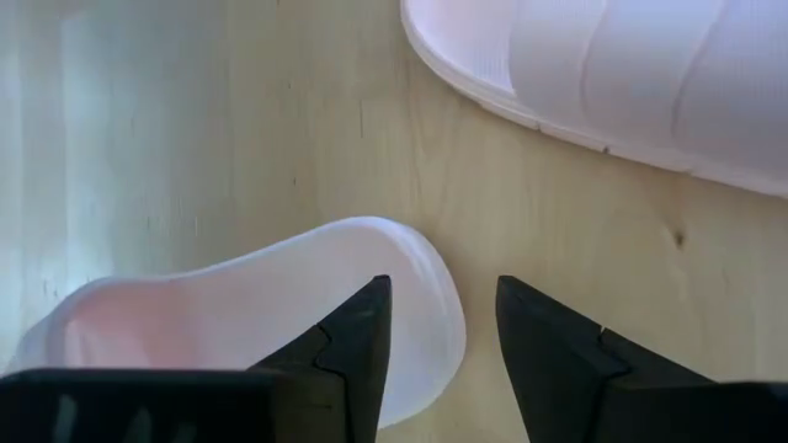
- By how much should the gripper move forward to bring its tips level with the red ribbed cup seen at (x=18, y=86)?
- I can't spot any red ribbed cup.
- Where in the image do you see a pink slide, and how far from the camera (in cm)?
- (x=222, y=307), 17.6 centimeters
